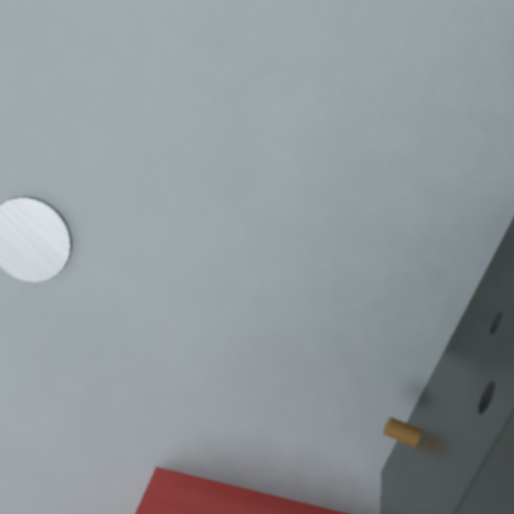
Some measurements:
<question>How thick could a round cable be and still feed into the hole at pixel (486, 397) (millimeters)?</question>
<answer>about 7 mm</answer>
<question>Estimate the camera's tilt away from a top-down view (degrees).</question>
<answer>about 20 deg</answer>
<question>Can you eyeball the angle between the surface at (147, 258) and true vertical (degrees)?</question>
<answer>about 90 deg</answer>
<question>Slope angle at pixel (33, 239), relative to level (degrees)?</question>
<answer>about 0 deg</answer>
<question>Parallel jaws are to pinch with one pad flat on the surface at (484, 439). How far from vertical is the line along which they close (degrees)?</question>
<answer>about 90 deg</answer>
